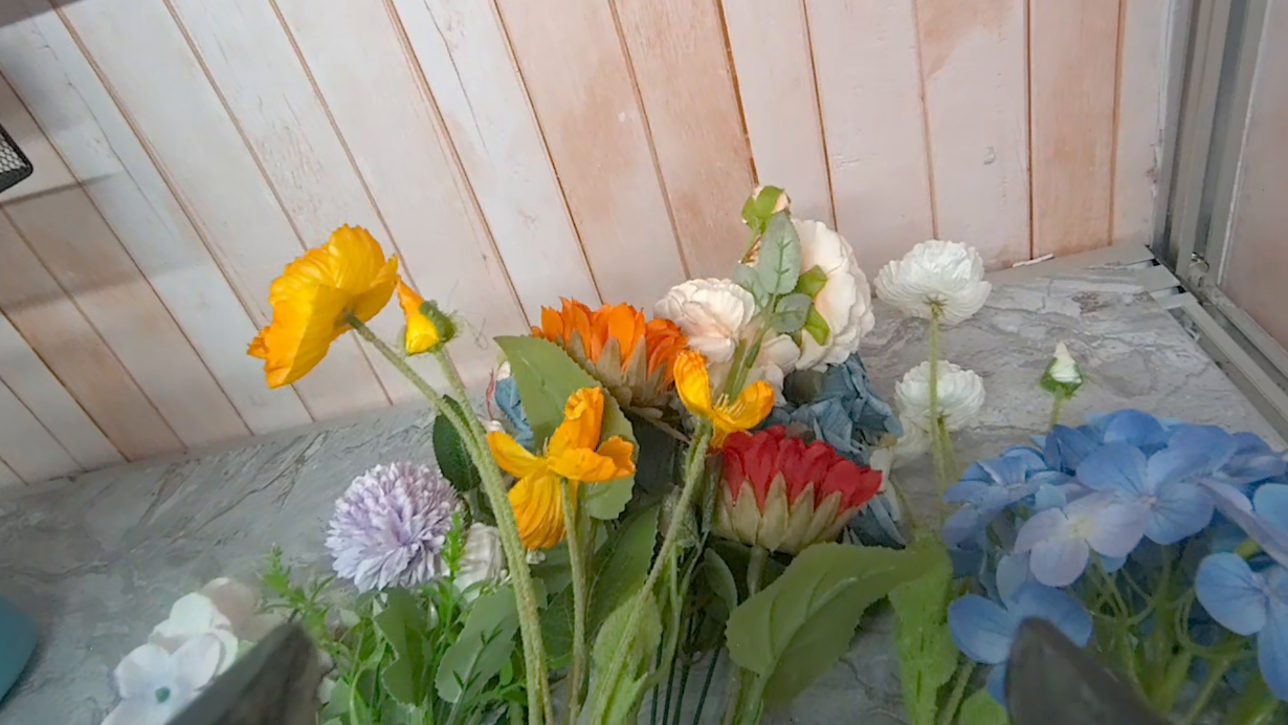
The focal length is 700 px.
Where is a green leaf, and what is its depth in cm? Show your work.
Position in the image: (778, 260)
Edge pixels: (776, 213), (776, 295)
Span in the image = 295 - 213 = 82 px
Physical span ~ 3.9 cm
Depth = focal length * physical span / span in the image = 700 * 3.9 / 82 = 33.3 cm
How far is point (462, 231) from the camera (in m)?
0.53
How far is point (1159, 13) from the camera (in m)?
0.44
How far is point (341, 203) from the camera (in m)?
0.53
